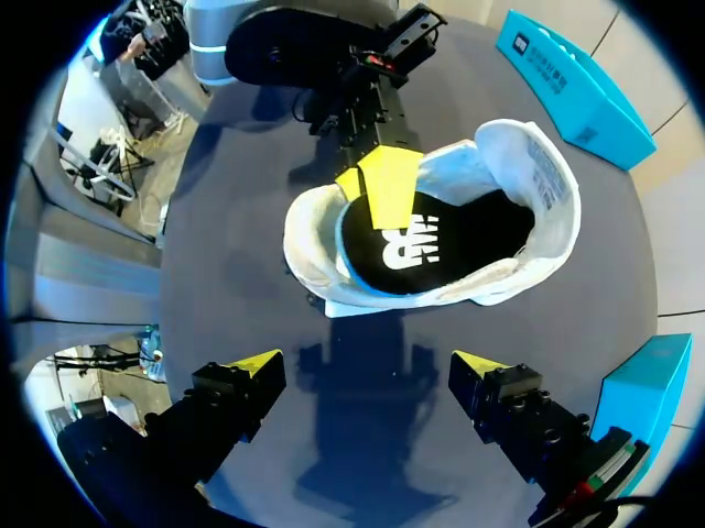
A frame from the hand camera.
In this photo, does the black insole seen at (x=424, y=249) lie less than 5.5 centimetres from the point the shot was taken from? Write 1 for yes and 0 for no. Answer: 0
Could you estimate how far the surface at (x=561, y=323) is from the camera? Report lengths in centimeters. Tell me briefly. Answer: I'd say 20.5 centimetres.
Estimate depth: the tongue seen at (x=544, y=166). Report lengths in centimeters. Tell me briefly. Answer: Roughly 7.6 centimetres.
